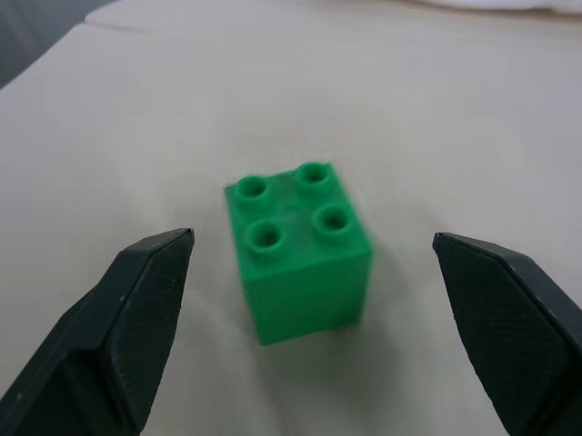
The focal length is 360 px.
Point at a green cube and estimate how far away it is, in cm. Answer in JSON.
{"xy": [304, 247], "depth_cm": 9.0}
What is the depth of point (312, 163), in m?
0.105
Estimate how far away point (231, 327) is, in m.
0.115
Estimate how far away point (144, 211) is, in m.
0.154
